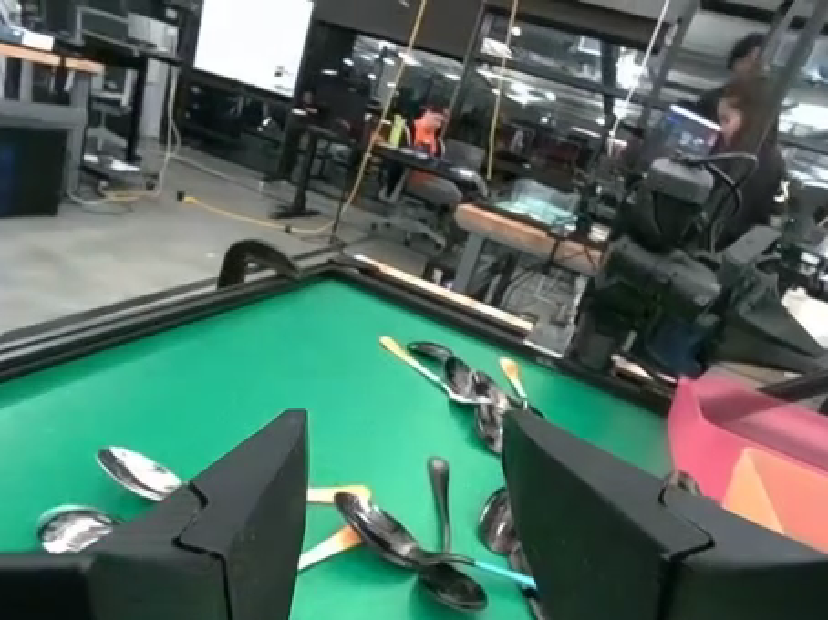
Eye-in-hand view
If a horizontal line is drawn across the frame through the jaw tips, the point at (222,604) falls below it.
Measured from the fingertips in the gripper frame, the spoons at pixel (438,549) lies 0.042 m right, 0.191 m down and 0.197 m forward.
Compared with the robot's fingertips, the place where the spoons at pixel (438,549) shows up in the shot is lower.
